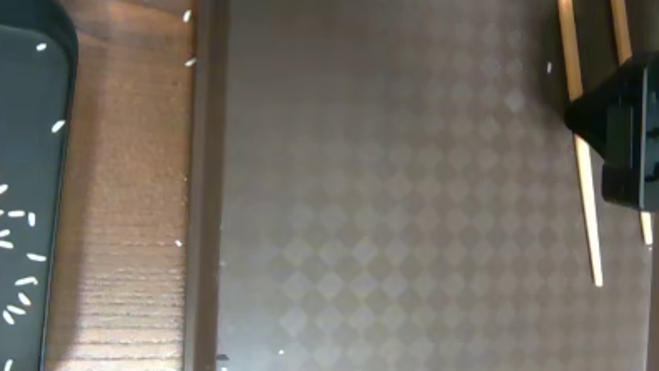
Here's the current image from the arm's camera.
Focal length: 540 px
The distance between the camera and the surface at x=340, y=346 comes out to 27.7 centimeters.
The surface at x=398, y=208 is at a depth of 28.8 centimeters.
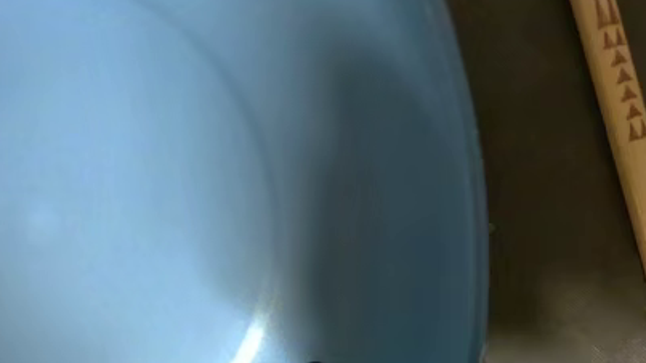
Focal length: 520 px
The distance between the camera and the surface at x=611, y=233 comes out to 10.1 centimeters.
The surface at x=581, y=97 is at a depth of 10.2 centimeters.
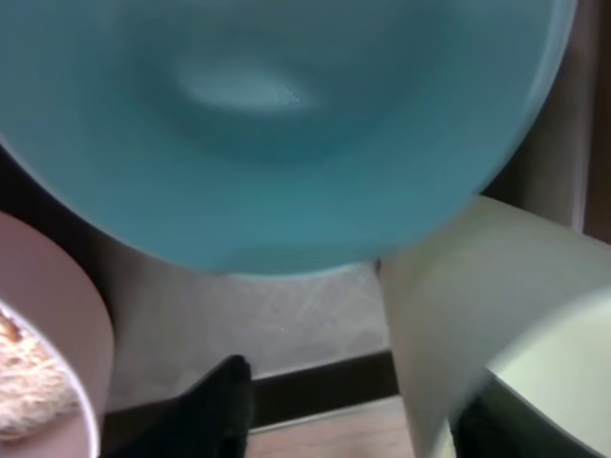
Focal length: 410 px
The distance between the camera and the surface at x=280, y=104 comes out to 12.9 centimeters.
The surface at x=537, y=124 is at a depth of 13.3 centimeters.
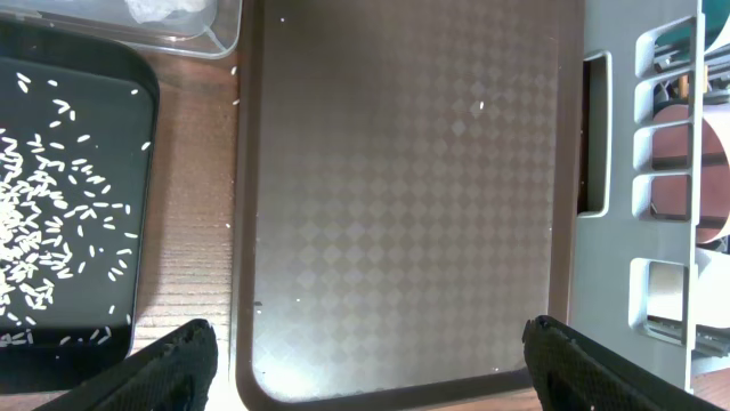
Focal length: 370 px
The distance between the camera and the surface at x=143, y=80 comes out to 23.3 centimeters.
The surface at x=418, y=389 is at a depth of 30.7 centimeters.
